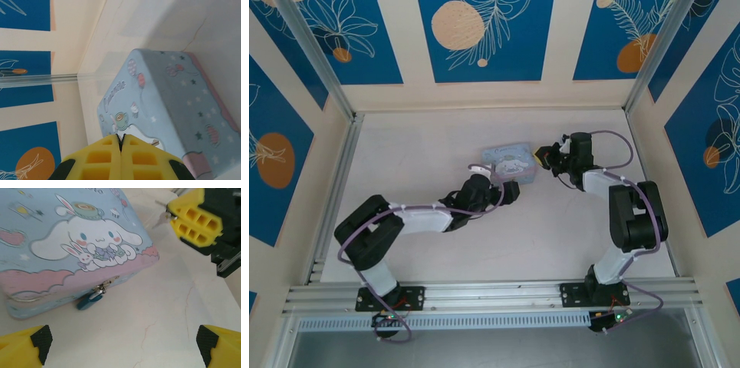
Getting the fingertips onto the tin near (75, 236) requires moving 4 centimetres left, 5 centimetres up and 7 centimetres forward.
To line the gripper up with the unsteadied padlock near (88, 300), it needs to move 4 centimetres left.
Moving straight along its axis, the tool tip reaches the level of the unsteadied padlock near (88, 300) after 7 centimetres.
